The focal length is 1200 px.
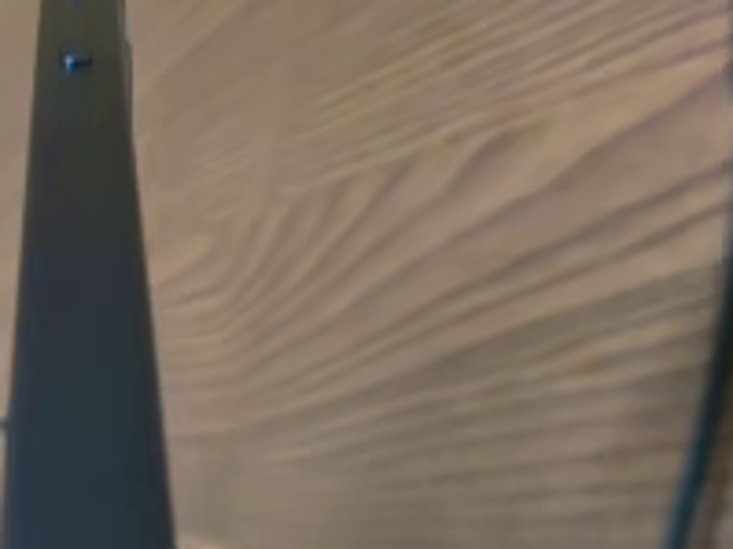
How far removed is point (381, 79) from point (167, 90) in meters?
0.183

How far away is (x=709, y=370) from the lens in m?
0.260

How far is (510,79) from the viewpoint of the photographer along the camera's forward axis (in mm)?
333

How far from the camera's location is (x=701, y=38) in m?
0.278

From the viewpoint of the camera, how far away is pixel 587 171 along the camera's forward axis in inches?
11.84

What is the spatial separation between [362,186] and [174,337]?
14.4 cm

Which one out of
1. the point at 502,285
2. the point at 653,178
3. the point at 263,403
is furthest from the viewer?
the point at 263,403

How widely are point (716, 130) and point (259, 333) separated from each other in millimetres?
200

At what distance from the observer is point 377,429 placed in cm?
35.9

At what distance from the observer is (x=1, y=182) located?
78.9 cm

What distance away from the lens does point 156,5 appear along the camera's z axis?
567mm

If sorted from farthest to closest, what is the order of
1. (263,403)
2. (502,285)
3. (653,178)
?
1. (263,403)
2. (502,285)
3. (653,178)

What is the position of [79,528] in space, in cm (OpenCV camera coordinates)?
(-2.0, 1.8, 8.2)

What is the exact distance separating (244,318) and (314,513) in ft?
0.301

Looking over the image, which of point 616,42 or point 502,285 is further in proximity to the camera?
point 502,285

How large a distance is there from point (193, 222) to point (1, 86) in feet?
1.292

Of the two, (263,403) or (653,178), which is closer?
(653,178)

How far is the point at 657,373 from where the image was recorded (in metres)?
0.272

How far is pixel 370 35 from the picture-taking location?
0.396m

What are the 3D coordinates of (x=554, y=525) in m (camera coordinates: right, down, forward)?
(0.042, 0.059, 0.290)

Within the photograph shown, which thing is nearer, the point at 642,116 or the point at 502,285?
the point at 642,116

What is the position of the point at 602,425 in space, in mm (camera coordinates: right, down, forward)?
(51, 35, 283)

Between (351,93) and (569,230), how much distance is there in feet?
0.400
